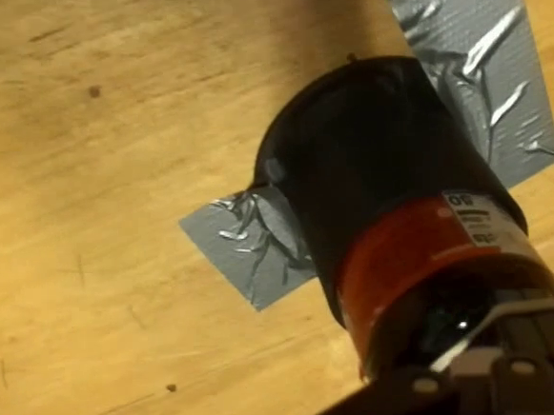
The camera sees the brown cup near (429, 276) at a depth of two hundred six millimetres.
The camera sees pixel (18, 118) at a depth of two hundred sixty-four millimetres.
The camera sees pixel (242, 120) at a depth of two hundred eighty-one millimetres.
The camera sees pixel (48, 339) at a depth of three hundred thirty-two millimetres.
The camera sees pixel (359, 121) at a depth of two hundred sixty-two millimetres.
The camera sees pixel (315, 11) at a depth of two hundred fifty-nine millimetres.
